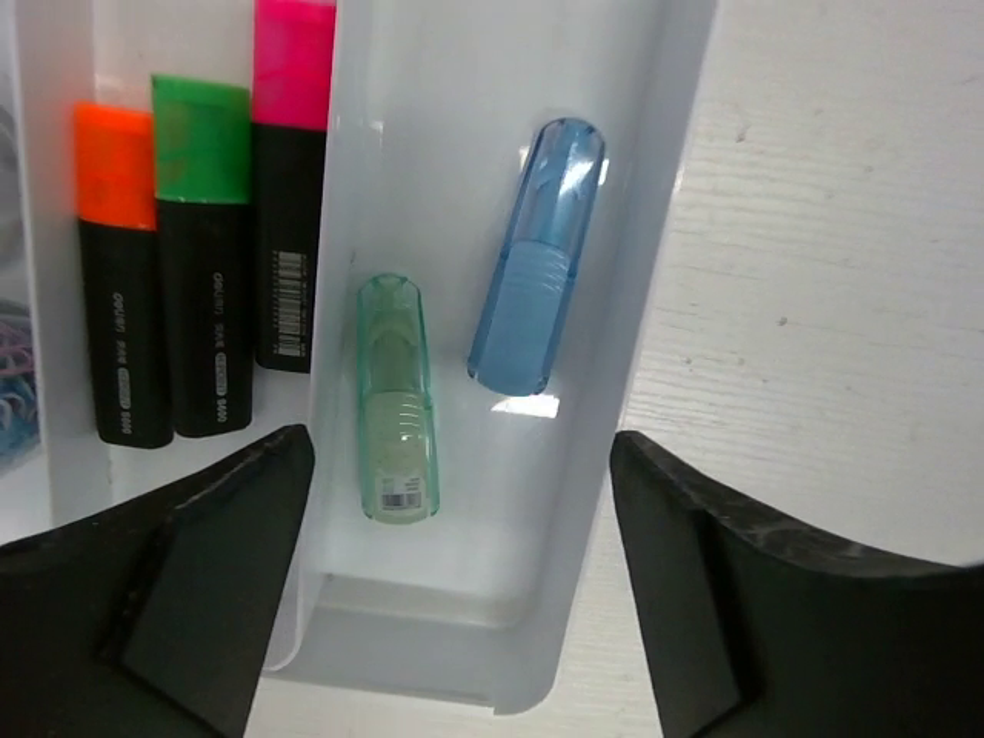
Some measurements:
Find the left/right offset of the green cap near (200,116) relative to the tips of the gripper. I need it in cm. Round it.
left 7
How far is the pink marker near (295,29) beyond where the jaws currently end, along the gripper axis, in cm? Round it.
9
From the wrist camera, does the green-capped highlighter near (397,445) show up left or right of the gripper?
left
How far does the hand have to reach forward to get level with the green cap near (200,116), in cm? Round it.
7
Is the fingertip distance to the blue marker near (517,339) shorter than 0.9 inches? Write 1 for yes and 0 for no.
0
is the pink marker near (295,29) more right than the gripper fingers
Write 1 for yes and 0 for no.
0
